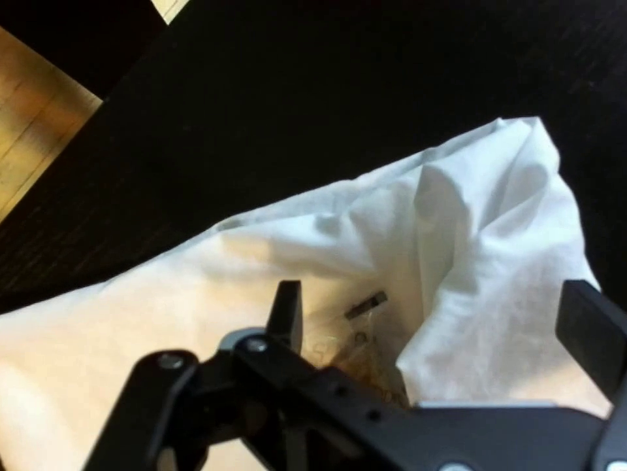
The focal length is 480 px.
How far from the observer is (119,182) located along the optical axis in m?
0.219

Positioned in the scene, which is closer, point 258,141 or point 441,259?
point 441,259

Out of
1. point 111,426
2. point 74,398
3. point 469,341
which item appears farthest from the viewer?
point 74,398

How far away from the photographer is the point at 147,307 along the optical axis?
204 mm

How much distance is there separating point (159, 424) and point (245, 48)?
0.177m

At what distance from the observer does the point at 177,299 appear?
0.204 meters

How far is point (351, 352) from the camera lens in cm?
20.3

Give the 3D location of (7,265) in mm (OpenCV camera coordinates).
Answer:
(-133, 13, 217)

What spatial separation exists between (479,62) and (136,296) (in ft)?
0.603

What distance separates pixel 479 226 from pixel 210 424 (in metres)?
0.111

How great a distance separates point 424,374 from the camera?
0.159 m

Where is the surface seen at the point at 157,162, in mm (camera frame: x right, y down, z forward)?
(-70, -33, 219)

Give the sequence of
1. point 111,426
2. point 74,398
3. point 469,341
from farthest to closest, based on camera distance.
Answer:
point 74,398
point 469,341
point 111,426

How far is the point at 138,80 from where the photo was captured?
21.9cm

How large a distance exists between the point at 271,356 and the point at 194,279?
0.101 metres

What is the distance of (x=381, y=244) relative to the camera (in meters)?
0.198

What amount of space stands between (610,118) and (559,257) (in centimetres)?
9.6

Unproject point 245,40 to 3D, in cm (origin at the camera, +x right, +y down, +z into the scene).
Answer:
(-3.1, -8.8, 22.0)

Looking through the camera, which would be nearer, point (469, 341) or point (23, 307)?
point (469, 341)

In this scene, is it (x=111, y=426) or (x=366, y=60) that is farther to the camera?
(x=366, y=60)

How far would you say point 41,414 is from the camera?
0.203 m

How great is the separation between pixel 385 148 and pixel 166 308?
118mm

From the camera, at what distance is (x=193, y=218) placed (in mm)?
219
